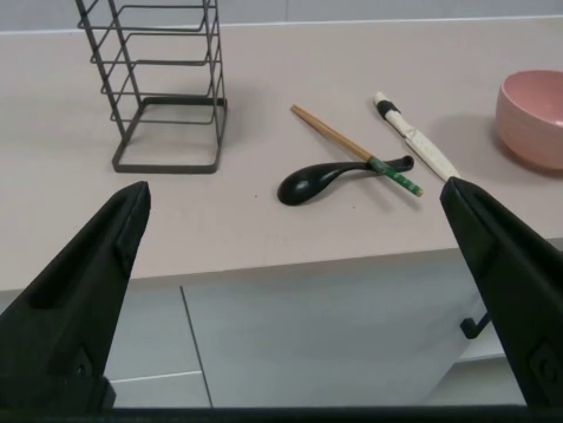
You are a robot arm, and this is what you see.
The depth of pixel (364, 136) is 0.49 m.
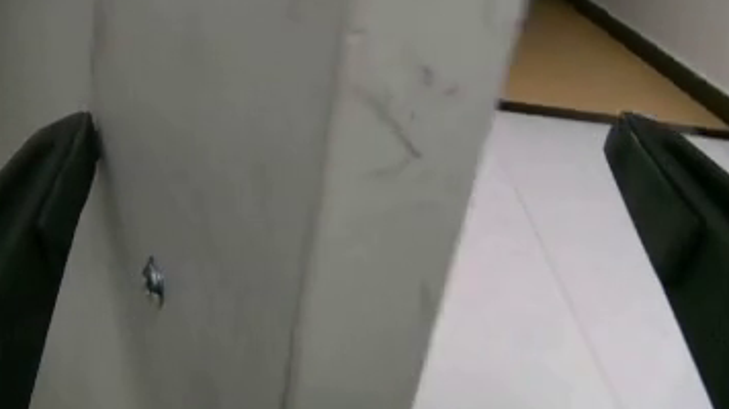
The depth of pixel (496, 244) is 1.33 m.
